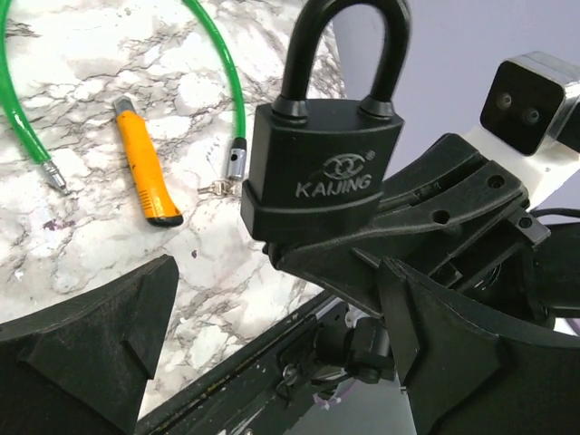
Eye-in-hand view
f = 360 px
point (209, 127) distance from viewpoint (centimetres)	46
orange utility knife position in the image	(146, 167)
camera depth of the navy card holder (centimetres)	not in view
